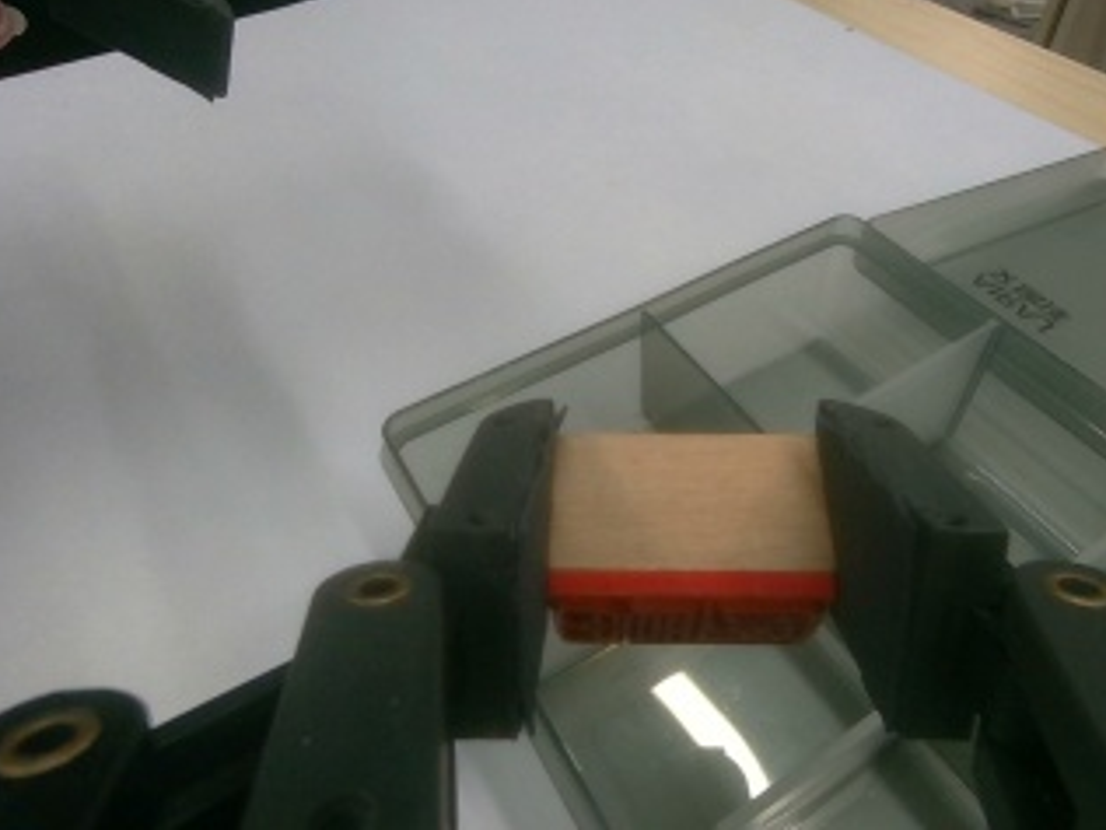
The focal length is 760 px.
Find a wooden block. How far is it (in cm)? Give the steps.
Pixel: (687, 534)
Edge pixels: (691, 436), (691, 639)
Apparent size = 639 - 436 = 203 px
Real size ≈ 2.2 cm
Depth = focal length * real size / apparent size = 760 * 2.2 / 203 = 8.2 cm
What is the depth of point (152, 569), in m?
0.184
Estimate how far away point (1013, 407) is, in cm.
17.8
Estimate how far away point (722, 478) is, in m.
0.085
